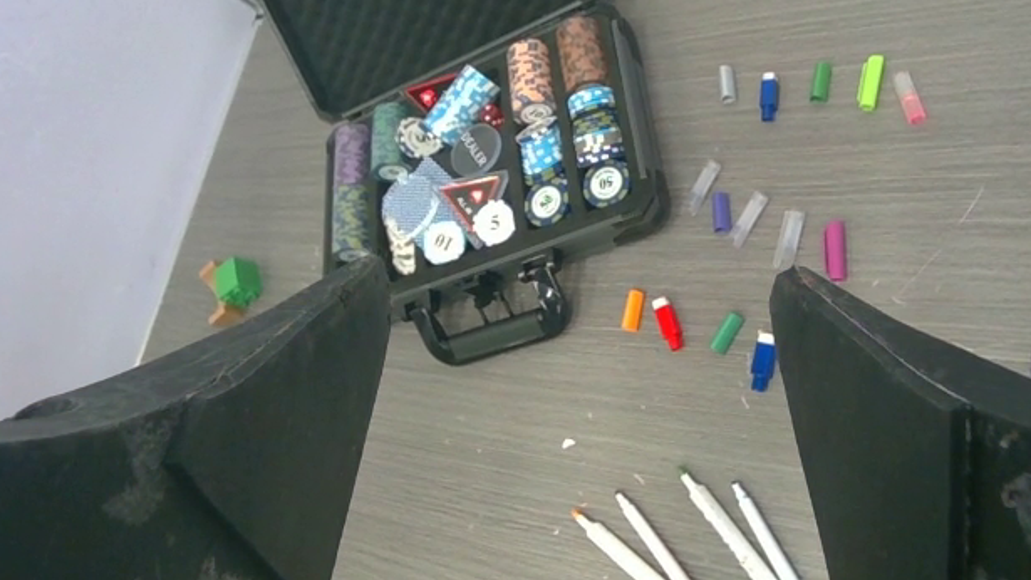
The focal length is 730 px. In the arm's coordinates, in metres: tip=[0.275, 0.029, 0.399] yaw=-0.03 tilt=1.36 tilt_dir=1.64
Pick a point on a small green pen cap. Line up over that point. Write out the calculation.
Small green pen cap: pixel (733, 322)
Spot straight below the gripper: (857, 465)
Gap right in the picture ≈ -0.069 m
Gap up in the picture ≈ 0.101 m
Picture right, in the arm's axes = (cos(yaw), sin(yaw)) = (cos(-0.03), sin(-0.03)) = (1.000, -0.030)
Picture up, in the arm's axes = (-sin(yaw), cos(yaw)) = (0.030, 1.000)
Move = gap right × picture right + gap up × picture up = -0.069 × (1.000, -0.030) + 0.101 × (0.030, 1.000) = (-0.066, 0.103) m
New position = tip + move = (0.275, 0.029) + (-0.066, 0.103) = (0.209, 0.132) m
Distance to move = √((-0.066)² + 0.103²) = 0.122 m
Already lined up (within 0.02 m)? 0.122 ≥ 0.02, so no
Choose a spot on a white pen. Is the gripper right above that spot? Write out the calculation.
White pen: pixel (761, 532)
Spot straight below the gripper: (857, 465)
Gap right in the picture ≈ -0.065 m
Gap up in the picture ≈ -0.037 m
Picture right, in the arm's axes = (cos(yaw), sin(yaw)) = (cos(-0.03), sin(-0.03)) = (1.000, -0.030)
Picture up, in the arm's axes = (-sin(yaw), cos(yaw)) = (0.030, 1.000)
Move = gap right × picture right + gap up × picture up = -0.065 × (1.000, -0.030) + (-0.037) × (0.030, 1.000) = (-0.066, -0.035) m
New position = tip + move = (0.275, 0.029) + (-0.066, -0.035) = (0.209, -0.006) m
Distance to move = √((-0.066)² + (-0.035)²) = 0.075 m
Lined up (within 0.02 m)? 0.075 ≥ 0.02, so no
